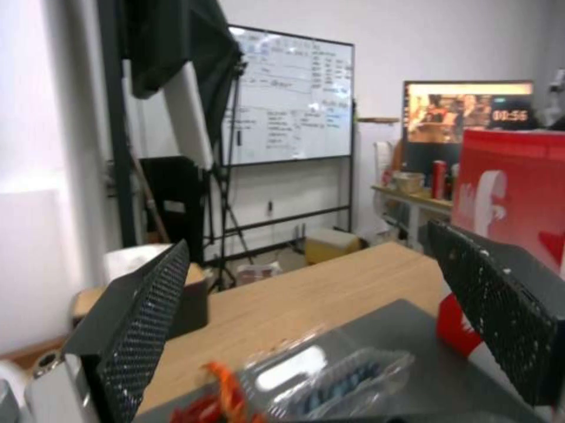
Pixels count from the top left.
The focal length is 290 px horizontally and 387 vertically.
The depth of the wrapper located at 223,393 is 0.39 meters.
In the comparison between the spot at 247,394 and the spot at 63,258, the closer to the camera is the spot at 247,394.
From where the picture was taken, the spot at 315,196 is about 3.29 meters away.
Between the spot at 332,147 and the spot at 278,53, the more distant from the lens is the spot at 332,147.
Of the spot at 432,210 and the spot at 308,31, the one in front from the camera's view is the spot at 432,210.
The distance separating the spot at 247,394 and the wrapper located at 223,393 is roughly 0.05 meters.
